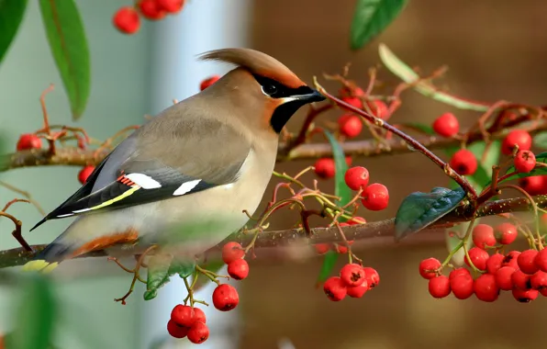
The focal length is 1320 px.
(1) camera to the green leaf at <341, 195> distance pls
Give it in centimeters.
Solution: 71.8 cm.
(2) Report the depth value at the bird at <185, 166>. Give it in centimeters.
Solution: 73.1 cm.
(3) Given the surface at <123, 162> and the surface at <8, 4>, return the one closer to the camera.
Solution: The surface at <8, 4>.
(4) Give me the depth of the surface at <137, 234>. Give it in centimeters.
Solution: 68.0 cm.
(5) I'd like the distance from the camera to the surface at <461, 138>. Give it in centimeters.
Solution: 76.3 cm.
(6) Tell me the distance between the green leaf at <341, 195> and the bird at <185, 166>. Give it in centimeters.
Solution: 8.8 cm.
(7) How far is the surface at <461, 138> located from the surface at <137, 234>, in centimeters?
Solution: 20.4 cm.
